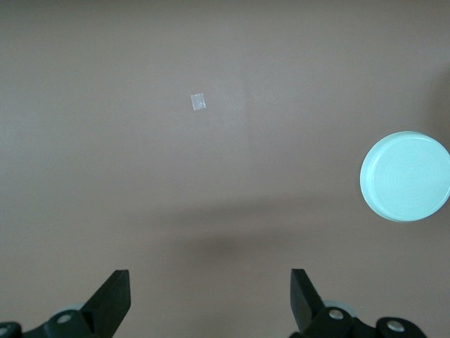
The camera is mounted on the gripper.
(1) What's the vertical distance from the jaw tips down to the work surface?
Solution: About 15.0 inches.
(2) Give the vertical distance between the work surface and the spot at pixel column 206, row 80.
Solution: About 0.0 inches.
